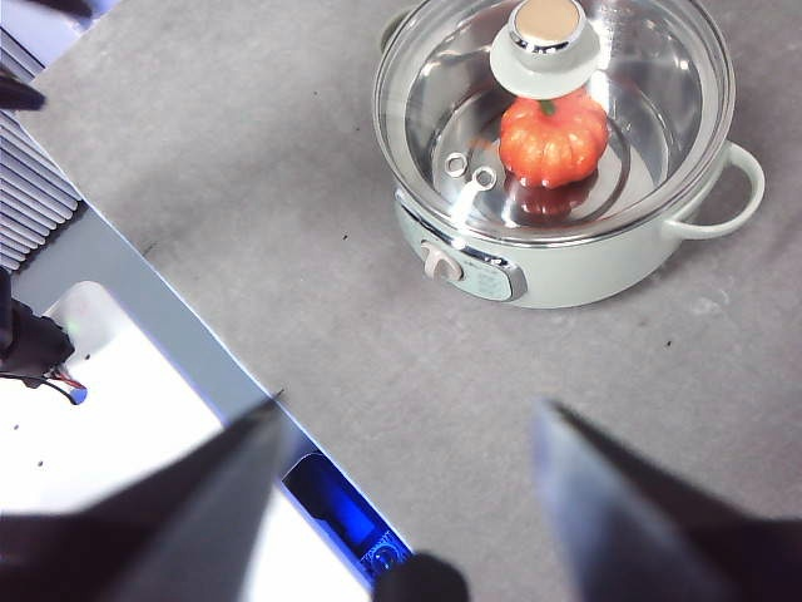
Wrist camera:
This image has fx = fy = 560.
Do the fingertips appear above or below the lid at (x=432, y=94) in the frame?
Below.

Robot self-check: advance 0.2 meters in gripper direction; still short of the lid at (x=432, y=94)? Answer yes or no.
Yes.

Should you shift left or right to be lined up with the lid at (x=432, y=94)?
Right.

